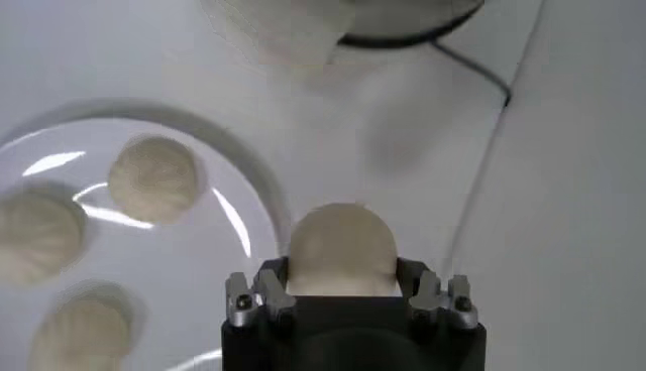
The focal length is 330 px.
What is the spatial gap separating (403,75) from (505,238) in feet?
0.826

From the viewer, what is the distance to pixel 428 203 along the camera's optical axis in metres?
0.481

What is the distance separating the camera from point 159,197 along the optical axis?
0.368m

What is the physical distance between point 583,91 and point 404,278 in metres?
0.399

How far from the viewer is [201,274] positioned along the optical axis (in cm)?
38.9

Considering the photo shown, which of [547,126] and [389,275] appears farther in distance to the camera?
[547,126]

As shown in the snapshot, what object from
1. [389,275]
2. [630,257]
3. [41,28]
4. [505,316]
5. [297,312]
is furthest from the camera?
[630,257]

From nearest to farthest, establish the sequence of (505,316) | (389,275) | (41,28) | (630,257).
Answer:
(389,275), (41,28), (505,316), (630,257)

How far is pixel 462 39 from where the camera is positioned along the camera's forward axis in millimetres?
474

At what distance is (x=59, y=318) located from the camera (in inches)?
13.73

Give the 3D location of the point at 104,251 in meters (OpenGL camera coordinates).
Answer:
(-0.245, -0.071, -0.362)

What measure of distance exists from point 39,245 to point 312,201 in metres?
0.299

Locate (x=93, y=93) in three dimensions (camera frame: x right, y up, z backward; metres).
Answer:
(-0.248, 0.100, -0.348)

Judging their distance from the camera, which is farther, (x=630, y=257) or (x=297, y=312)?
(x=630, y=257)

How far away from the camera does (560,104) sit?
0.421m

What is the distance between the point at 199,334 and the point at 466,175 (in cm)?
42.5

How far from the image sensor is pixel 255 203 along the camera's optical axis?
0.389 meters

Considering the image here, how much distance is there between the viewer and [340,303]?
15.9 cm

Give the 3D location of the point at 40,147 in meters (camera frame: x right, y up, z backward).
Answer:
(-0.286, 0.039, -0.327)

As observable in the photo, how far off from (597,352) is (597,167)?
25.2 cm

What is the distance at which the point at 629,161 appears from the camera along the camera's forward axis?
0.435 m

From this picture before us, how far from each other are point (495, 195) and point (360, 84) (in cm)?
22.6

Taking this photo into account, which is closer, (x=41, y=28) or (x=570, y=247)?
(x=41, y=28)
